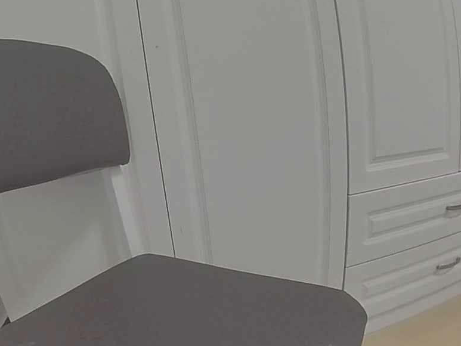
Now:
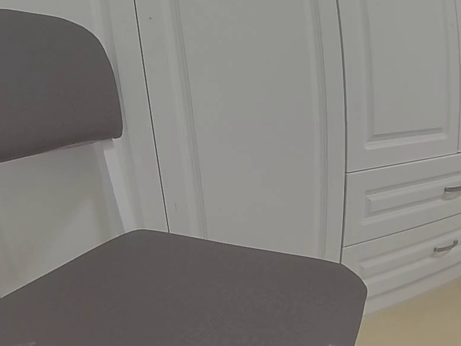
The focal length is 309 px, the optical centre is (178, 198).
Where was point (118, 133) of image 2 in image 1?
[125, 160]
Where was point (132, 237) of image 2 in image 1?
[139, 262]
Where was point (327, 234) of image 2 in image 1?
[330, 255]
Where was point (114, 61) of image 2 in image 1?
[121, 88]
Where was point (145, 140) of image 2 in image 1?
[151, 165]
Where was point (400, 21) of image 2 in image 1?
[400, 44]
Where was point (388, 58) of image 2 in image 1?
[389, 81]
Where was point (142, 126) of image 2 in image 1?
[149, 151]
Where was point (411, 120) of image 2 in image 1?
[412, 141]
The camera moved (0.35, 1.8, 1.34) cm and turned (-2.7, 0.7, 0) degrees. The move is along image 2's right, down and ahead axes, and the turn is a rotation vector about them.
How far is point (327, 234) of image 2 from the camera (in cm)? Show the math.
In image 1: (330, 255)
Lens distortion: too large to triangulate
Depth by eye ≈ 66.7 cm
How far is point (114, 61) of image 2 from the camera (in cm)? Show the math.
In image 1: (121, 88)
Lens distortion: too large to triangulate
Depth by eye ≈ 50.8 cm
